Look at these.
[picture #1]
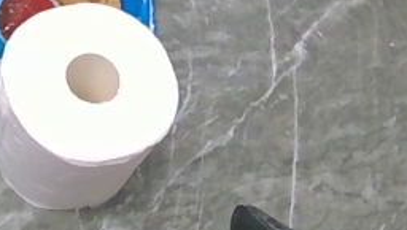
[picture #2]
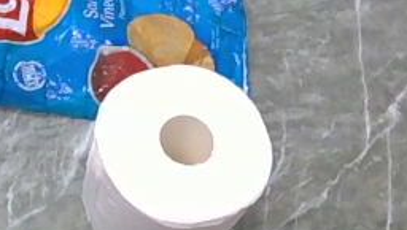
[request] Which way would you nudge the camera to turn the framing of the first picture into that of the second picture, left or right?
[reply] left
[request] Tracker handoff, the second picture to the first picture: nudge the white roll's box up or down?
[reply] up
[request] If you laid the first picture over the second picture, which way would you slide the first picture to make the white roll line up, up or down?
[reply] down
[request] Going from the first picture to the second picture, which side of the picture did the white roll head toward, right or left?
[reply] right
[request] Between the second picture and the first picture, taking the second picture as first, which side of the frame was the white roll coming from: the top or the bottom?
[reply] the bottom
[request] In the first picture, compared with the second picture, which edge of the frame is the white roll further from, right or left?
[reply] right
